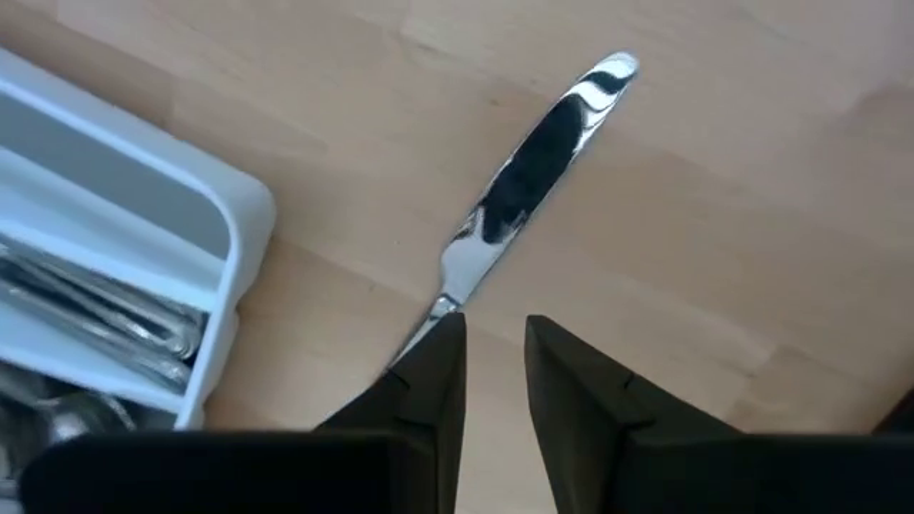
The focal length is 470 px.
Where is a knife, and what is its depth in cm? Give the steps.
Position in the image: (536, 150)
Edge pixels: (485, 190), (526, 222)
Span in the image = sqrt((526 - 485)^2 + (222 - 190)^2) = 52 px
Real span ≈ 2.0 cm
Distance = focal length * real span / span in the image = 470 * 2.0 / 52 = 18.1 cm
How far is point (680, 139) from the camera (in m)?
0.166
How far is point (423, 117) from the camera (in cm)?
17.7
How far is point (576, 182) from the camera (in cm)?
17.6
